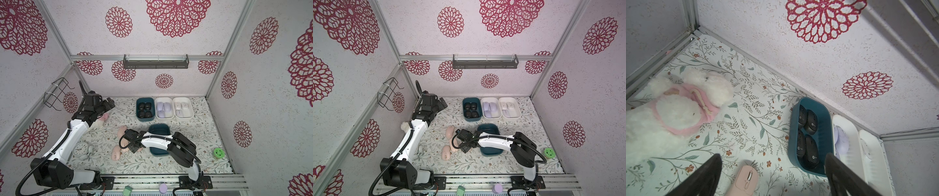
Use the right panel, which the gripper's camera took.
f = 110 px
[request] Am I to the right of the white plush toy at x=676, y=110, meaning I should slide left?
[reply] Yep
[request] How far must the jaws travel forward to reach the level of the white plush toy at x=676, y=110, in centimeters? Tell me briefly.
[reply] 7.2 centimetres or so.
